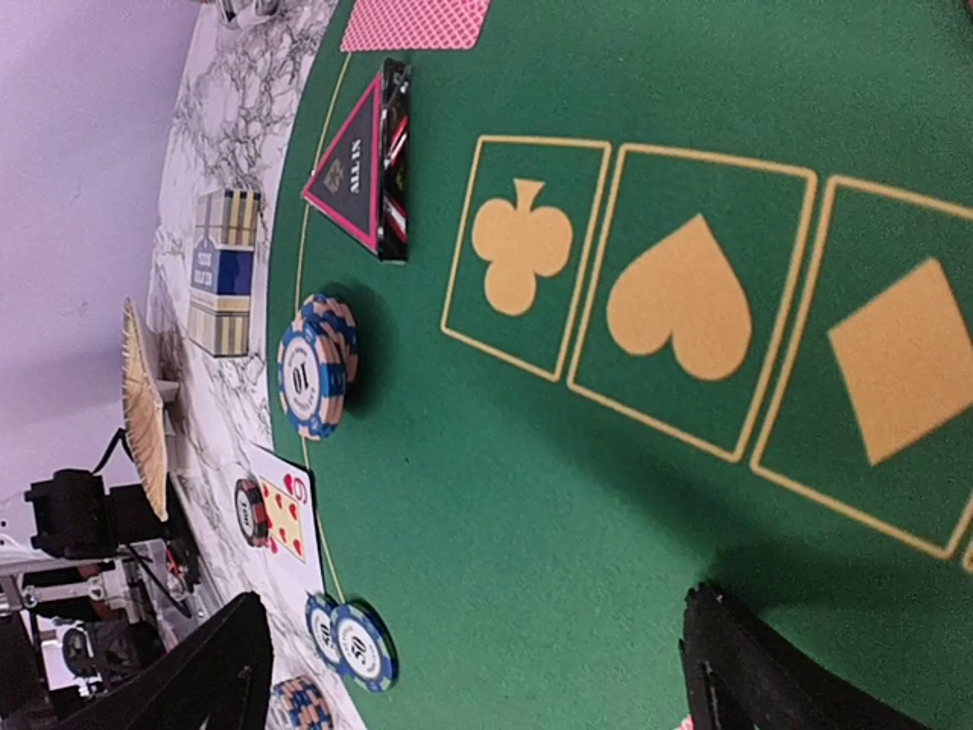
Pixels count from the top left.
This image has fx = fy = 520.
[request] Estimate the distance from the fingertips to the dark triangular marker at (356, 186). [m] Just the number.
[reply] 0.133
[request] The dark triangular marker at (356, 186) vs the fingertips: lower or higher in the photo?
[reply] higher
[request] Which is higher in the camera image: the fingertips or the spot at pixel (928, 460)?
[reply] the spot at pixel (928, 460)
